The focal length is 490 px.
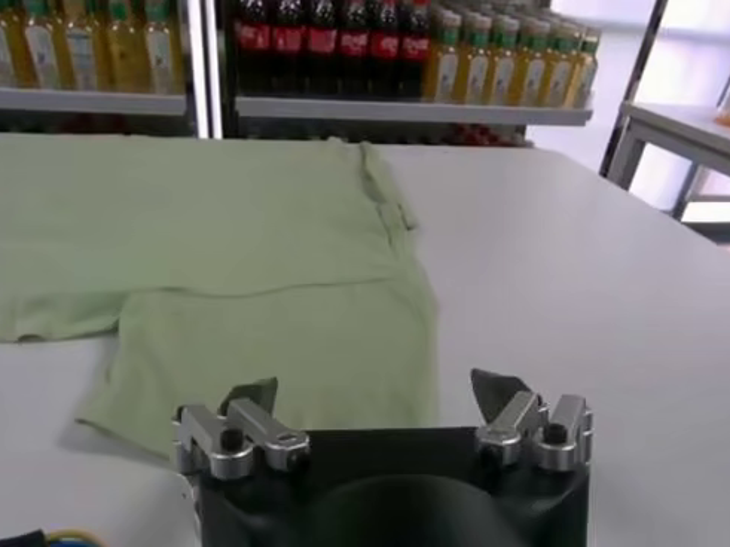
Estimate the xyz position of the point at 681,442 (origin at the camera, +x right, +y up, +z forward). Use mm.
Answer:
(163, -87, 250)

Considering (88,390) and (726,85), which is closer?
(88,390)

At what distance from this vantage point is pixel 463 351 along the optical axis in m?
0.299

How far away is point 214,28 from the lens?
89.0 cm

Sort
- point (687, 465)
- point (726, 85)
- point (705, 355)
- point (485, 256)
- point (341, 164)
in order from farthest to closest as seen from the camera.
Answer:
point (726, 85) → point (341, 164) → point (485, 256) → point (705, 355) → point (687, 465)

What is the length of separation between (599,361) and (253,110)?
93.9 cm

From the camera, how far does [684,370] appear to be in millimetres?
300

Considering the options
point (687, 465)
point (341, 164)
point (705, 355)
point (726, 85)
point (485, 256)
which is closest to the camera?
point (687, 465)

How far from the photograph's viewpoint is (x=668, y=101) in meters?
2.042

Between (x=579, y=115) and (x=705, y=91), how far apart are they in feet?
4.130

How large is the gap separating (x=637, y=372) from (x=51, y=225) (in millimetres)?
426

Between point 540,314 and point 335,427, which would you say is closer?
point 335,427

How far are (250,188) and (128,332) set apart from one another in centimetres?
22.4

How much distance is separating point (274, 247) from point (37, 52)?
2.914 ft

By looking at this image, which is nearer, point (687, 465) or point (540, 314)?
point (687, 465)

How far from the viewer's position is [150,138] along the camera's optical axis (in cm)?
56.0

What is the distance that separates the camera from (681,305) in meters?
0.364

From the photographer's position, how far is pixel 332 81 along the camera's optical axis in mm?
1097

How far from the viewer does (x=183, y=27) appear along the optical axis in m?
0.890

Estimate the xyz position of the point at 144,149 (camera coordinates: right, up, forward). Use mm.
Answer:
(-237, 134, 531)

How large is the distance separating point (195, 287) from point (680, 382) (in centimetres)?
30.8

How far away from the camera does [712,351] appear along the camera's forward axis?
31.9cm

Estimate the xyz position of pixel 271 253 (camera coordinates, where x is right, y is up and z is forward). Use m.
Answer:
(-0.071, 0.015, 0.376)
